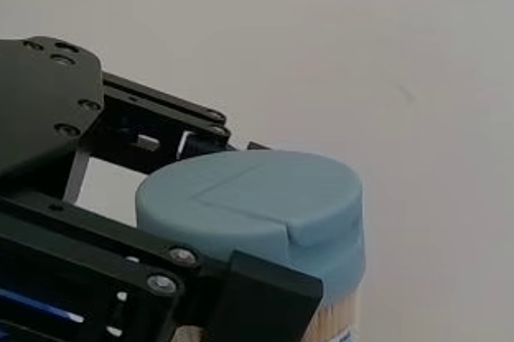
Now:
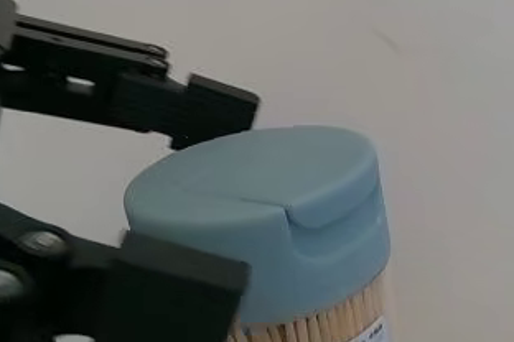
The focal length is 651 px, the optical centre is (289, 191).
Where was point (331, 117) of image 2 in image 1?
[347, 157]
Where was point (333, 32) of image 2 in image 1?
[351, 75]
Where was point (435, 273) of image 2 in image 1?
[445, 312]
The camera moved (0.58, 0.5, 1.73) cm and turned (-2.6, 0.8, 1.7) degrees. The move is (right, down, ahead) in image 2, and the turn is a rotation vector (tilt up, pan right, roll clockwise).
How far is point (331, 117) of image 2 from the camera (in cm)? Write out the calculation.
Same point in image 1: (347, 157)
Lens distortion: small
Without the rotation = (347, 157) rotated by (2.6, -0.8, -1.7) degrees = (337, 126)
Shift in y = 126 − 117 = 9 px, too small to triangulate
Estimated depth ≈ 50.6 cm
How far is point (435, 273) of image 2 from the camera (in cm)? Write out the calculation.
Same point in image 1: (445, 312)
Lens distortion: small
Without the rotation = (445, 312) rotated by (2.6, -0.8, -1.7) degrees = (437, 277)
Shift in y = 277 − 273 = 4 px, too small to triangulate
Estimated depth ≈ 46.5 cm
